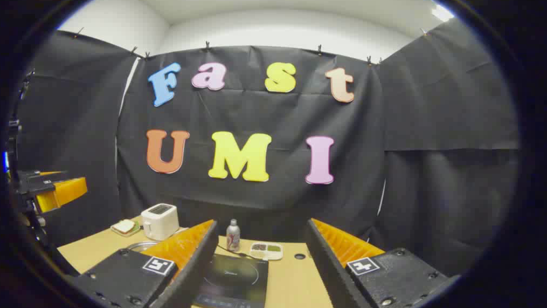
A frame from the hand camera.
From the look of it, the induction cooktop at (233,283) is 40.5 centimeters from the camera.
The surface at (324,186) has a depth from the camera of 92.4 centimeters.
From the viewpoint of this photo, the surface at (355,267) is 6.3 centimeters away.
